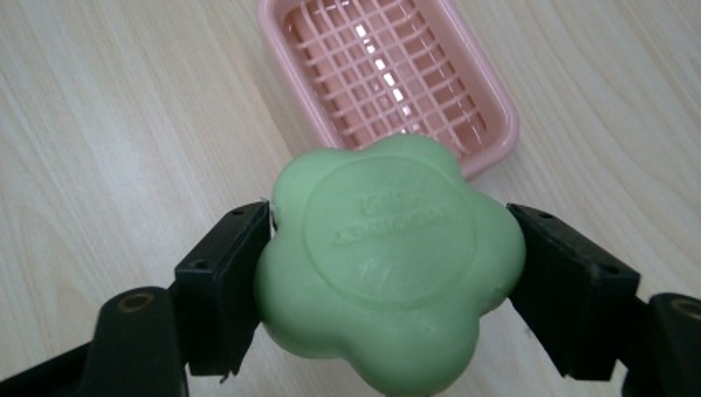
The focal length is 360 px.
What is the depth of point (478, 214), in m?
0.072
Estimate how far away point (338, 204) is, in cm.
7.1
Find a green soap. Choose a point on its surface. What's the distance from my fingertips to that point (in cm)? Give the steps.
Where the fingertips would meet: pixel (378, 219), depth ≈ 11.2 cm
Green soap: pixel (392, 258), depth ≈ 6.6 cm
Forward = object depth − fingertip depth = 6.6 − 11.2 = -4.6 cm
Right of the fingertips ≈ -0.1 cm
Down from the fingertips ≈ 0.5 cm
Straight-line distance = √(forward² + right² + down²) = √((-4.6)² + (-0.1)² + 0.5²) = 4.6 cm
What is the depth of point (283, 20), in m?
0.168
